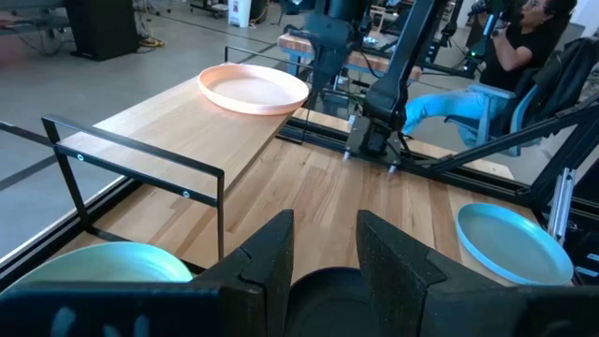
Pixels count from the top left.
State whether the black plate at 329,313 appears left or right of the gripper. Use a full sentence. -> With respect to the fingers, the black plate at 329,313 is located on the right.
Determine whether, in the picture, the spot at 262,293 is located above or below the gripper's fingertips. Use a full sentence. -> The spot at 262,293 appears below the gripper's fingertips in the picture.
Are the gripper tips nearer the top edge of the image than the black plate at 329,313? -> Yes.
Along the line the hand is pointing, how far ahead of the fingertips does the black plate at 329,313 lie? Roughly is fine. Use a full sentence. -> Along the gripper's pointing direction, the black plate at 329,313 lies ahead of the fingertips by 0.20 metres.
